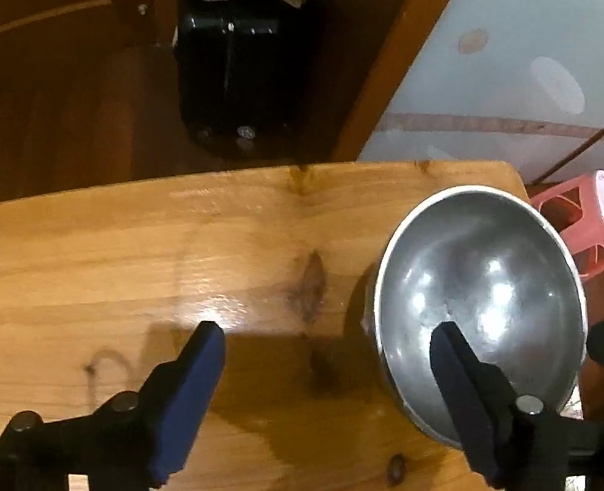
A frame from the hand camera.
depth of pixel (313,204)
~199 mm
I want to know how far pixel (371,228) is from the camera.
~200 mm
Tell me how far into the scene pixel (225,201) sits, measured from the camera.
~191 mm
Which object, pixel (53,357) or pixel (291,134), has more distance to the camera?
Pixel (291,134)
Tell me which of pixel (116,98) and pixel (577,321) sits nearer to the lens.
Pixel (577,321)
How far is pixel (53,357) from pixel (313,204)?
~158 mm
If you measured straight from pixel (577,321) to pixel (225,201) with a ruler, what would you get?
~187 mm
